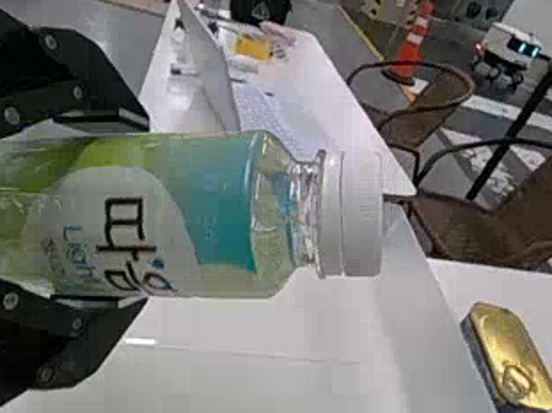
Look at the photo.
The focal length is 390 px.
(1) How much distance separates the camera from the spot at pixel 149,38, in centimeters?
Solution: Estimated at 329.2 cm.
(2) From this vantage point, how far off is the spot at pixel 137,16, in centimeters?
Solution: Depth: 360.4 cm.
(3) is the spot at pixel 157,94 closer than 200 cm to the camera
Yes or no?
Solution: yes
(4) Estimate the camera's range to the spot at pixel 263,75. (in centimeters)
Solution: That's 113.1 cm.
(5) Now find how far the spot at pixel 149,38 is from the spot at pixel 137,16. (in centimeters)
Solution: Approximately 49.7 cm.
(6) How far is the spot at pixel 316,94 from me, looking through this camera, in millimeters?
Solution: Approximately 1128 mm.
